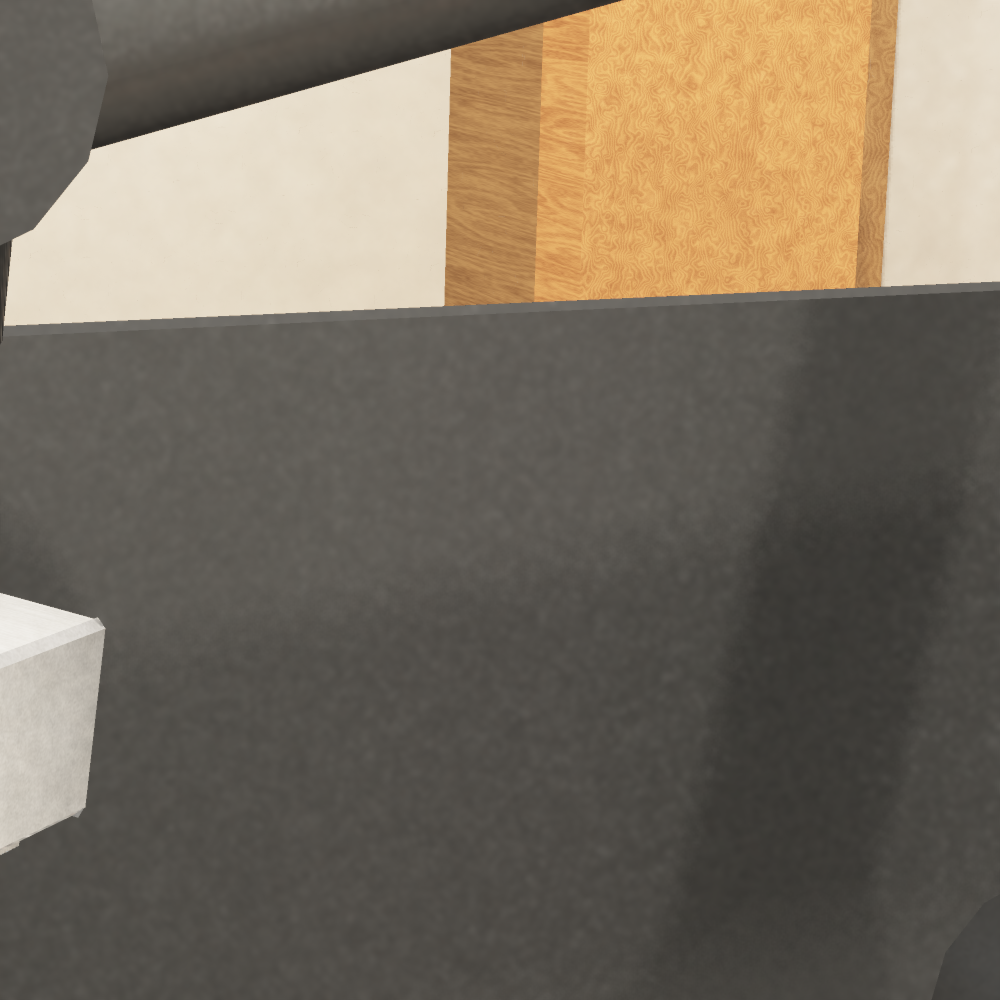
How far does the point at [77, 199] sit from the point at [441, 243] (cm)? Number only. 47.6
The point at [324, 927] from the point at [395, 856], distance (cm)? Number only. 3.6
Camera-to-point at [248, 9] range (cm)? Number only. 70.2
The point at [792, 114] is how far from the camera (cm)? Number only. 246.0
